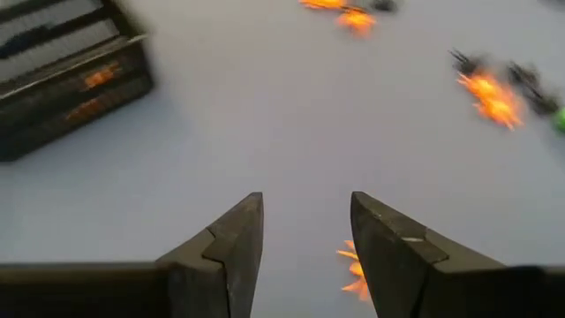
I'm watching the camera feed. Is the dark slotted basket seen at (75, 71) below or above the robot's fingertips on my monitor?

Above.

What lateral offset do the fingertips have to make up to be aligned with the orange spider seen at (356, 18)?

Right 0.062 m.

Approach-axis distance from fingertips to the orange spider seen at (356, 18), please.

About 0.215 m.

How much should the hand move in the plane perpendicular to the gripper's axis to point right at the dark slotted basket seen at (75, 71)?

Left 0.146 m, up 0.043 m.

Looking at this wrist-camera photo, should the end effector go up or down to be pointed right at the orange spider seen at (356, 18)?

Up.

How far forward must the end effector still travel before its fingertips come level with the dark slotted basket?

About 0.099 m.

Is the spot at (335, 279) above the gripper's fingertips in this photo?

No.

